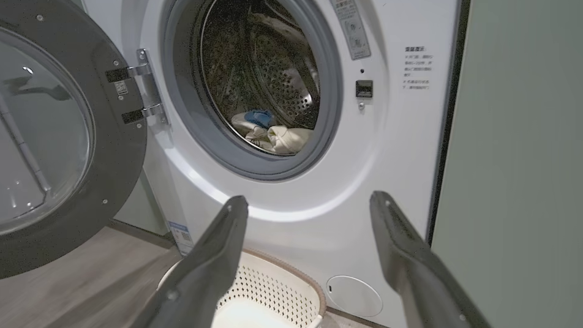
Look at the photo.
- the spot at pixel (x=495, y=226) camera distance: 371 mm.
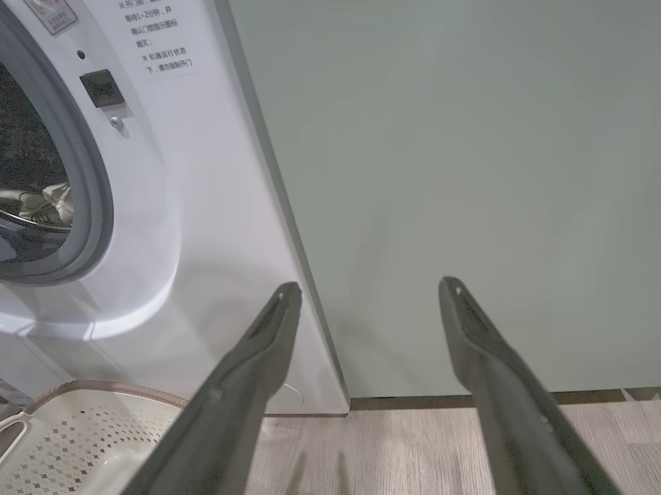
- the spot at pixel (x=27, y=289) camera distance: 414 mm.
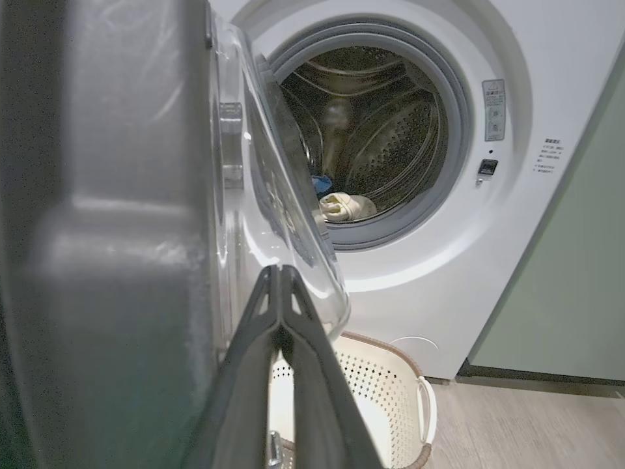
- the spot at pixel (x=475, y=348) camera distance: 662 mm.
